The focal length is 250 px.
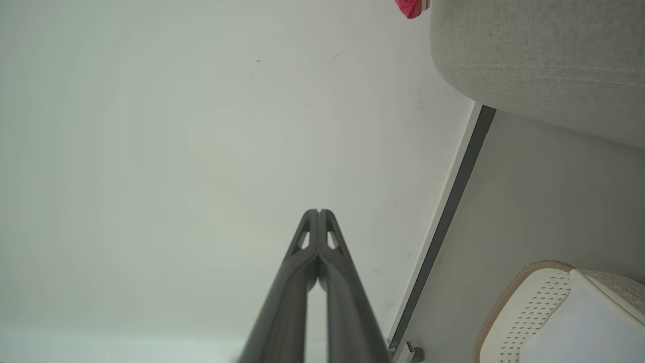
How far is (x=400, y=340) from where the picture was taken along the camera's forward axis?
1054 millimetres

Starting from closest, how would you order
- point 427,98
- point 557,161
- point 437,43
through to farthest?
point 437,43 → point 557,161 → point 427,98

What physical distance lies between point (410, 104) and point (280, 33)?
1.101ft

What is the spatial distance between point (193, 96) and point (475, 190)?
0.76m

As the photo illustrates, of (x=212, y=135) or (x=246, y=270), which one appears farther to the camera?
(x=246, y=270)

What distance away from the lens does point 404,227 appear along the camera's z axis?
30.74 inches

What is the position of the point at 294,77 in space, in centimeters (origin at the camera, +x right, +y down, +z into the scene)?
(-6.2, -27.6, 55.3)

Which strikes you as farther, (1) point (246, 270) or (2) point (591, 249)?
(1) point (246, 270)

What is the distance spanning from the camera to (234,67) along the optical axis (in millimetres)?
534

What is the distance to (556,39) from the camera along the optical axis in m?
0.16

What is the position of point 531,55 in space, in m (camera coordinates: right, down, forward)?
(0.162, -0.112, 0.181)

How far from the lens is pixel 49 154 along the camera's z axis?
57.7 centimetres

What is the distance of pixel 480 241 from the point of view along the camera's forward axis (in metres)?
0.65

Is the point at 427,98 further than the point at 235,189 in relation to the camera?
No

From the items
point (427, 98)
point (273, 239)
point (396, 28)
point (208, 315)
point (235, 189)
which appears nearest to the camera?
point (396, 28)

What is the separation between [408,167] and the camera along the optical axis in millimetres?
681

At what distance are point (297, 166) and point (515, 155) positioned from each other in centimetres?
52.4

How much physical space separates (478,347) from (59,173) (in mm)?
1045

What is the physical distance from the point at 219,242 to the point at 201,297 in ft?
0.87

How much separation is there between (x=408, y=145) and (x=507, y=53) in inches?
17.84

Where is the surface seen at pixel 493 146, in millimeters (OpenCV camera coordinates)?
(443, -139, 624)

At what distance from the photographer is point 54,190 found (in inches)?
24.48

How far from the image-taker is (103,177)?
623 mm
